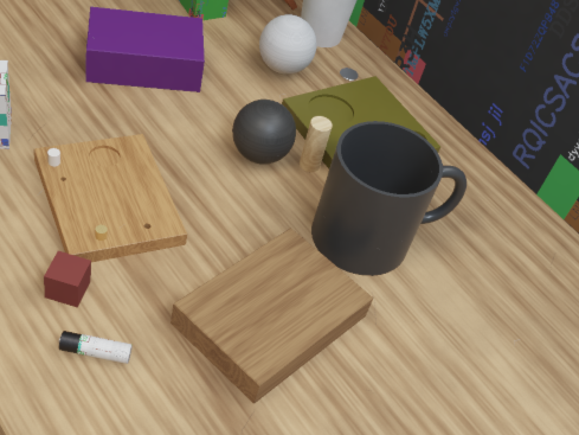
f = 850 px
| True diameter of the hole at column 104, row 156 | 2.6cm |
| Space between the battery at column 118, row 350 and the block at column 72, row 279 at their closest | 2.9cm |
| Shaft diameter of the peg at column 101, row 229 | 0.9cm |
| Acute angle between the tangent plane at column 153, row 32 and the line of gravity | 90° |
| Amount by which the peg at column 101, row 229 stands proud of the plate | 0.8cm |
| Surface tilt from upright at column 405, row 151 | 0° |
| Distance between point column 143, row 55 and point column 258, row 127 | 14.0cm |
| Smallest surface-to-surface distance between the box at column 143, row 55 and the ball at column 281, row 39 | 5.7cm |
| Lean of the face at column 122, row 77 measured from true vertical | 0° |
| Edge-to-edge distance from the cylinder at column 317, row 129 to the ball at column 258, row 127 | 0.9cm |
